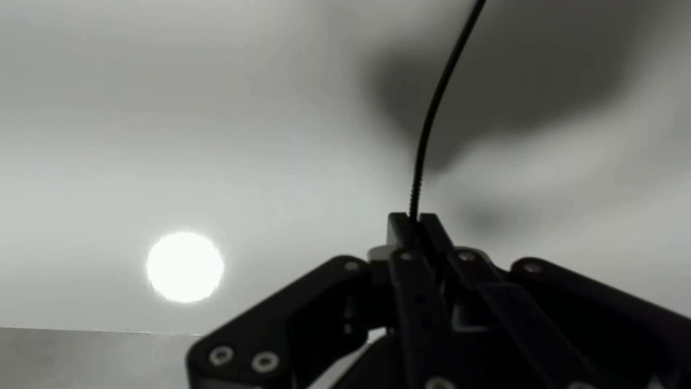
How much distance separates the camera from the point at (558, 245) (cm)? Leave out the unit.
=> 24.2
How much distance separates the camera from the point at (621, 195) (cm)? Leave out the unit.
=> 23.6
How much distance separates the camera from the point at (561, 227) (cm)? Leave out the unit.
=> 23.9
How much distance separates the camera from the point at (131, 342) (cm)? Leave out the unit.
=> 24.1
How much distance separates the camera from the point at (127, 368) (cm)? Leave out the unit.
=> 24.5
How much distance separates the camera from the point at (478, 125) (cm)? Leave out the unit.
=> 22.0
